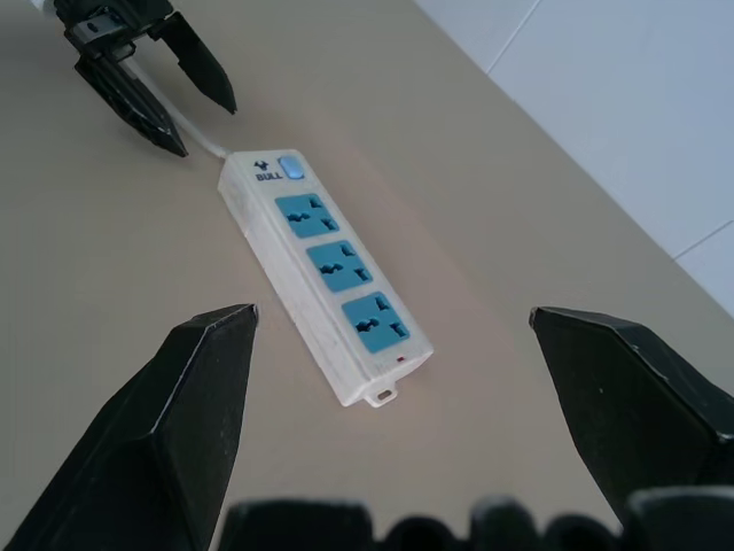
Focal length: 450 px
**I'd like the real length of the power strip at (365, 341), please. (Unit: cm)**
19.4

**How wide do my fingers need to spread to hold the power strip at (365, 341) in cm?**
6.7

